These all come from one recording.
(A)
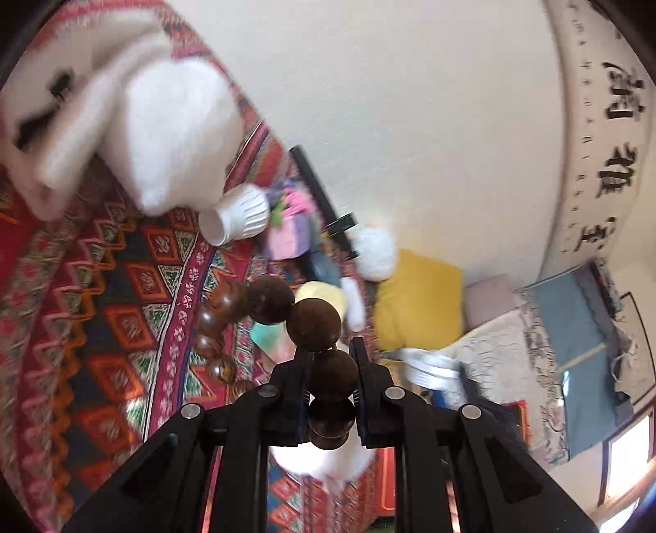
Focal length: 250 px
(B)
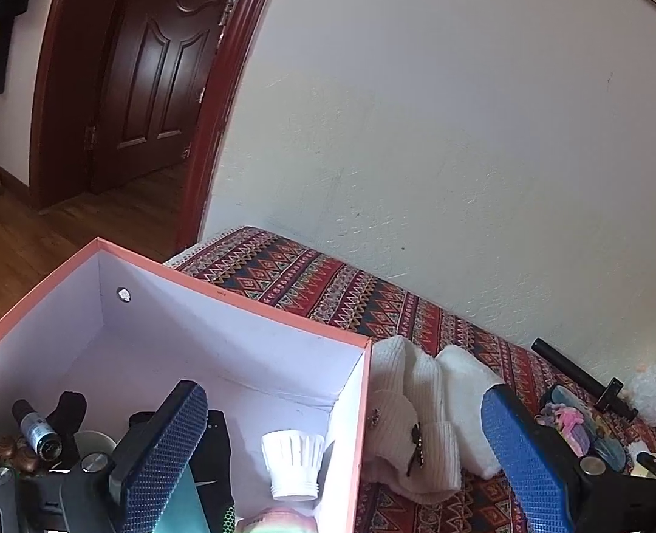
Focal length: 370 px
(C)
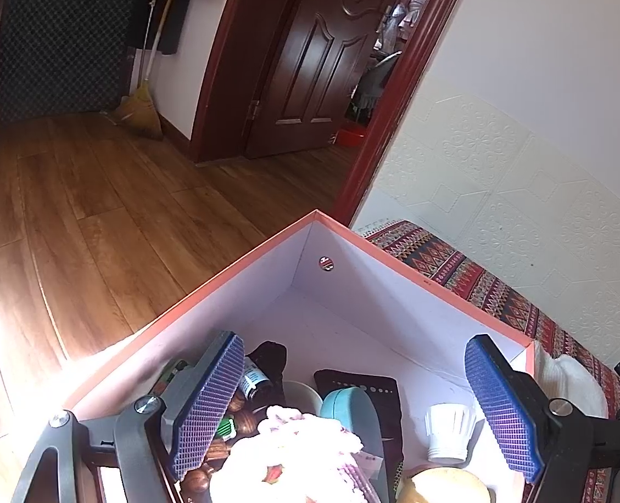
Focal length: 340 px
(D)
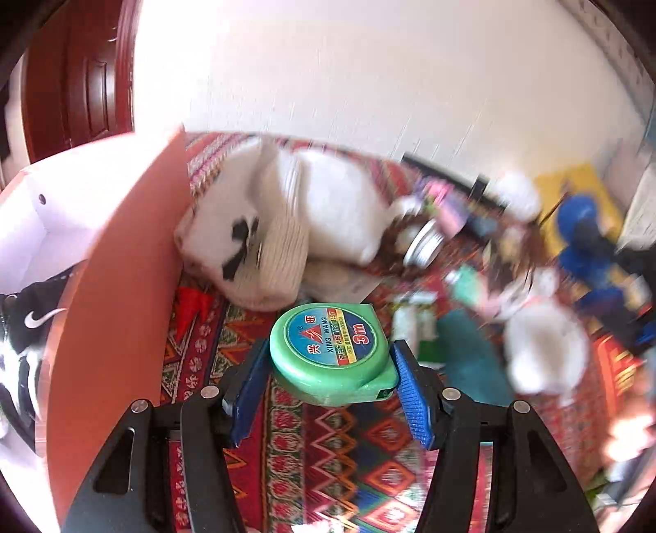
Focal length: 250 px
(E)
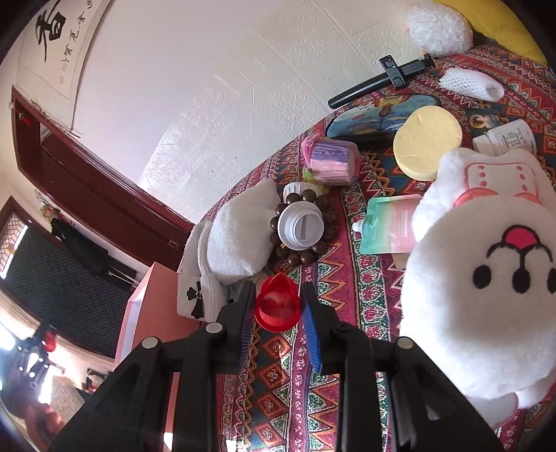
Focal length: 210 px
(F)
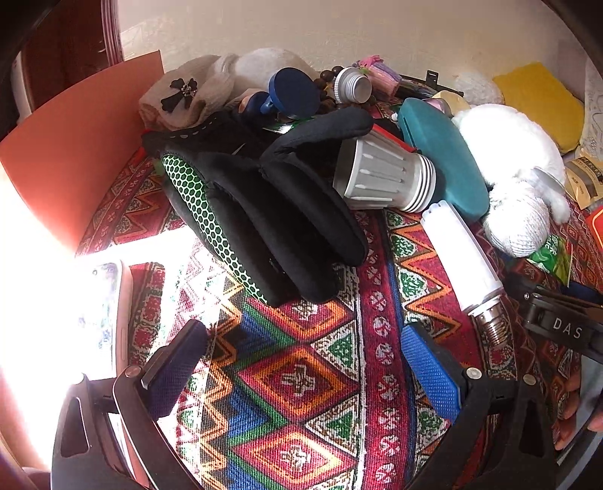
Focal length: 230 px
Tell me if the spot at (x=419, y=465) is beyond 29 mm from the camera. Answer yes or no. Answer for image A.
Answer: yes
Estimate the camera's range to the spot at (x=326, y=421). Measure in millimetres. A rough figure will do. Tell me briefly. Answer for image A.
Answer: Looks like 97 mm.
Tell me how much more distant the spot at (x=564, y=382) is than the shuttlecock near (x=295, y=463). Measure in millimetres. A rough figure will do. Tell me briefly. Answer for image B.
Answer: 344 mm.
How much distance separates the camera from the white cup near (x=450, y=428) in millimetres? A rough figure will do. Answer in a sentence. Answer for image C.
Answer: I'd estimate 312 mm.
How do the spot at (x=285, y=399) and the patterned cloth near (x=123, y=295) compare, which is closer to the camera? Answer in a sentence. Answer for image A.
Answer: I'd say the spot at (x=285, y=399).
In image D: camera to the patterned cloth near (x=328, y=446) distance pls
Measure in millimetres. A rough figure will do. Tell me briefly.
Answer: About 174 mm from the camera.
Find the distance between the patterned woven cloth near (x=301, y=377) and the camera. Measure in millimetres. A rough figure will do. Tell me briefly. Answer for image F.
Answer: 109 mm, roughly.
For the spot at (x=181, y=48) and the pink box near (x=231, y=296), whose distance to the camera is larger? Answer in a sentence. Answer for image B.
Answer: The spot at (x=181, y=48) is deeper.
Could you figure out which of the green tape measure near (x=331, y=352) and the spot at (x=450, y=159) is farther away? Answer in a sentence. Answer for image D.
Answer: The spot at (x=450, y=159) lies farther out.
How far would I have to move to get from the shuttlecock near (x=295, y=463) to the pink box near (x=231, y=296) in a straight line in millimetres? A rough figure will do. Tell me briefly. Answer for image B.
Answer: About 171 mm, straight-line.
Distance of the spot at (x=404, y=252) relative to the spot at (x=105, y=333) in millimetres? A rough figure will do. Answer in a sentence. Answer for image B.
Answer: They're about 612 mm apart.
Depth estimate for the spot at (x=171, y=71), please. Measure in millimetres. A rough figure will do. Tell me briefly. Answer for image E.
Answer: Estimated at 465 mm.
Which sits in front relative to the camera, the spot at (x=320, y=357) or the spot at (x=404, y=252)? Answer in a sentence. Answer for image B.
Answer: The spot at (x=320, y=357) is the nearer one.
